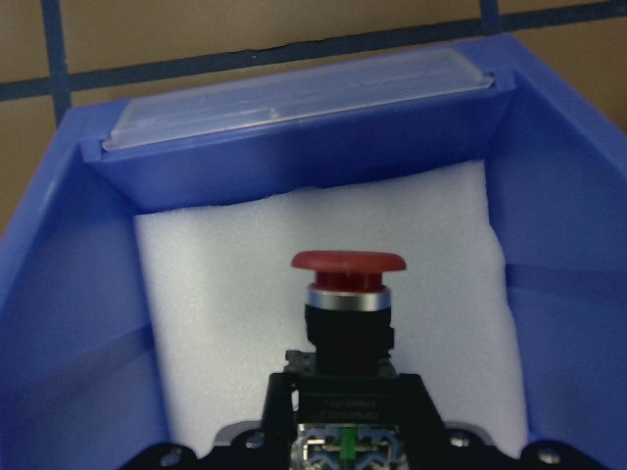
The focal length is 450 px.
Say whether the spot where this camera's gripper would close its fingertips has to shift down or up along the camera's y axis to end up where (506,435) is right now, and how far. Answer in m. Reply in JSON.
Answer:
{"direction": "down", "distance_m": 0.039}

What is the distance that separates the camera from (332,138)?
19.3 cm

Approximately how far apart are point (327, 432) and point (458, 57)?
162 mm

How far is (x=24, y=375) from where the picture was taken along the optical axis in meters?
0.13

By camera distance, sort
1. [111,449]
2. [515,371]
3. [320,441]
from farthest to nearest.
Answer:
[515,371]
[111,449]
[320,441]

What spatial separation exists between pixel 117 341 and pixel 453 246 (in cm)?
15.7

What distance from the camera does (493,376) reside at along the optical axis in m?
0.22

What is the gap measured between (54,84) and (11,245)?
0.478 ft

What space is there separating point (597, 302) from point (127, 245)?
0.634 ft

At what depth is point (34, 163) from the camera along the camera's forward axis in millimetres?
249

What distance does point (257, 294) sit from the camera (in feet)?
0.72

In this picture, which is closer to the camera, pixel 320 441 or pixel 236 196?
pixel 320 441

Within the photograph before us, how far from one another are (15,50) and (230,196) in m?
0.15

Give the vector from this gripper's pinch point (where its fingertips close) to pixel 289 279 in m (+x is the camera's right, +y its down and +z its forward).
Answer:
(-0.025, -0.037, 0.061)

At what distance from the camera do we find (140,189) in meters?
0.21

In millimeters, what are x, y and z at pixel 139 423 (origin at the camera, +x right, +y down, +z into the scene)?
(-75, 79, 193)

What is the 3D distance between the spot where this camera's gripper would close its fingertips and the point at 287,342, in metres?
0.07

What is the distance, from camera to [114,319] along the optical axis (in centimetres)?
18.8

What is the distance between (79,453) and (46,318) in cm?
4.6

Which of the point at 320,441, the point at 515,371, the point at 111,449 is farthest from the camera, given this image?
the point at 515,371

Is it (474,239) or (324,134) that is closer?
(324,134)

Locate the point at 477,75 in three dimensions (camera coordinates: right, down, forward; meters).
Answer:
(0.066, -0.065, 0.184)

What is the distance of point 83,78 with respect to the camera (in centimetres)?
25.0

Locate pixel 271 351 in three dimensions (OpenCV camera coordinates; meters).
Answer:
(-0.021, 0.055, 0.220)

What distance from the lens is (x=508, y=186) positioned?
0.663ft

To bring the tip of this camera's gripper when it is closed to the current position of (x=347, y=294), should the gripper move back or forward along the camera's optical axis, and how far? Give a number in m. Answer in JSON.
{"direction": "back", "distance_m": 0.022}

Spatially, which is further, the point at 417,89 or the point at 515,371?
the point at 515,371
